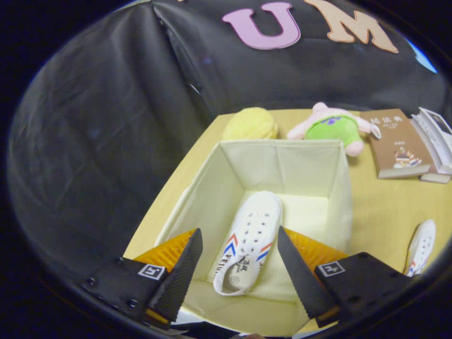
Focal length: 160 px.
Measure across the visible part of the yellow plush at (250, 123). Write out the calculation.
Real span ≈ 14.2 cm
Edge pixels: (227, 124), (275, 122)
Apparent span = √((275 − 227)² + (124 − 122)²) = 48 px
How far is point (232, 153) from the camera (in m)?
0.274
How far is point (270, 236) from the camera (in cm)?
23.5
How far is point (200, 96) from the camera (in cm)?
79.6
